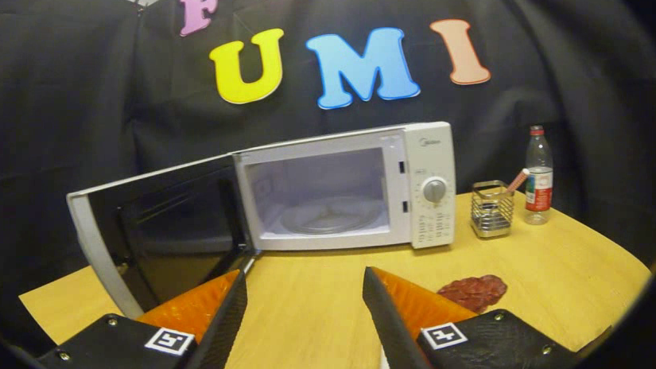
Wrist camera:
deeper of the wooden bench at pixel (303, 335) and pixel (243, 105) - pixel (243, 105)
pixel (336, 148) depth - 422 millimeters
point-to-point distance the dial at pixel (435, 191)–the wooden bench at pixel (303, 335) - 301 millimeters
